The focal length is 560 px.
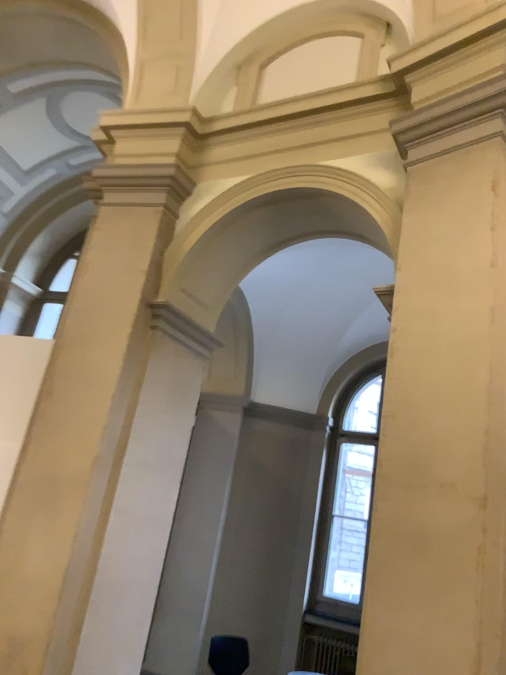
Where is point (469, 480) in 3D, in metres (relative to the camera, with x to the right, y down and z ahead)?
(0.93, 0.62, 2.45)

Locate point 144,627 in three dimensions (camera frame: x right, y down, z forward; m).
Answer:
(-0.77, 2.06, 3.98)

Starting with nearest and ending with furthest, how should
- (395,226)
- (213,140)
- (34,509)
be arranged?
1. (395,226)
2. (34,509)
3. (213,140)

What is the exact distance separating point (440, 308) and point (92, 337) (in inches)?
94.0

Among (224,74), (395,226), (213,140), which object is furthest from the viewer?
(224,74)

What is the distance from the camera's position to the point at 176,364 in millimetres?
4422

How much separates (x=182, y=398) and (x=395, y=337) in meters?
2.02

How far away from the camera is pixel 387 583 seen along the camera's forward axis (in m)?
2.54

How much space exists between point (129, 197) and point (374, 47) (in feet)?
6.93

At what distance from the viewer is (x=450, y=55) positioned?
11.1 ft

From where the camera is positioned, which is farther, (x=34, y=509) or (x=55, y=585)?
(x=34, y=509)

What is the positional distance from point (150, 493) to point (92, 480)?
488 mm

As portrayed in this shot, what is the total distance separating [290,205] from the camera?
4230 mm

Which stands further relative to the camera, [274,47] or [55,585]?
[274,47]

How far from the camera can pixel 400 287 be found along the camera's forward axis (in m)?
3.09

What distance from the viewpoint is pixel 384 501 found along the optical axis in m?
2.68

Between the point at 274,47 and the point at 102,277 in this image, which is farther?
the point at 274,47

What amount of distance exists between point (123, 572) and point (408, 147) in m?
3.30

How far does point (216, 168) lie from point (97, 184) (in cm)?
98

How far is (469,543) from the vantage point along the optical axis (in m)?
2.36

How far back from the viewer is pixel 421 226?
3127 millimetres

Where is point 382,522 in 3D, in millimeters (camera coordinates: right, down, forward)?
(601, 876, 2654)

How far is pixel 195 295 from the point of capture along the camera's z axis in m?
4.53
